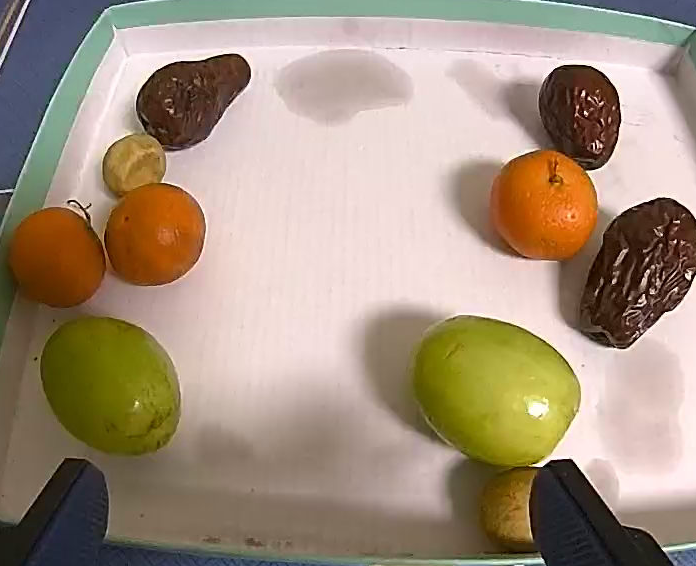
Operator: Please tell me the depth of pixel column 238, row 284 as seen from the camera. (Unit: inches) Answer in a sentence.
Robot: It's about 8.4 inches away.
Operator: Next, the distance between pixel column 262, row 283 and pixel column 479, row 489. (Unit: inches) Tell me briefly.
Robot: Around 4.0 inches, point to point.
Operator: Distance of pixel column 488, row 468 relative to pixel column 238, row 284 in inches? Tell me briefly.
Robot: Around 4.2 inches.
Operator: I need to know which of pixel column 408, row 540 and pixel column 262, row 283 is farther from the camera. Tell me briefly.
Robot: Pixel column 262, row 283.
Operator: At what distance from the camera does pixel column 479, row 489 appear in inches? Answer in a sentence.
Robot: That's 7.0 inches.
